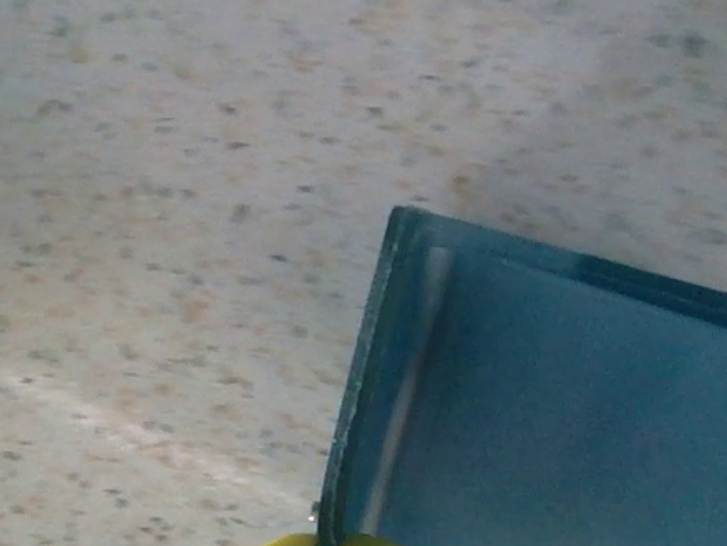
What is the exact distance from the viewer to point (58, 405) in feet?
0.483

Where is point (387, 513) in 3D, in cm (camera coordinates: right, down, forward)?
(0.6, 5.5, 14.6)

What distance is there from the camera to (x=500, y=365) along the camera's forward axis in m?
0.139

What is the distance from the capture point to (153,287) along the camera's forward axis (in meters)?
0.144

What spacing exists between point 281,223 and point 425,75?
1.68 inches

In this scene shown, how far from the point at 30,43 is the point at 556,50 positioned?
0.110 m

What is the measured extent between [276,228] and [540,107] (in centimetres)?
6.0

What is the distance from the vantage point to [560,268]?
0.137 m

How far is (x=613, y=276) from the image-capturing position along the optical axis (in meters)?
0.141

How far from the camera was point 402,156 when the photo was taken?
14.0cm

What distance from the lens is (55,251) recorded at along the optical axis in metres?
0.143

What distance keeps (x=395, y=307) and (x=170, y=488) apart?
69 mm

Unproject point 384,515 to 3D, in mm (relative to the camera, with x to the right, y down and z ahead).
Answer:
(5, 56, 147)

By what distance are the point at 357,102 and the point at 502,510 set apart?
0.094 m

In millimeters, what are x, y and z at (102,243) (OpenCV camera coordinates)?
(-59, -7, 143)

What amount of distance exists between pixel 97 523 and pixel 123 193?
3.16 inches

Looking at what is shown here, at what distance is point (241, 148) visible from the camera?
0.140 meters

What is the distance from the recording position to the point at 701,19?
136 mm
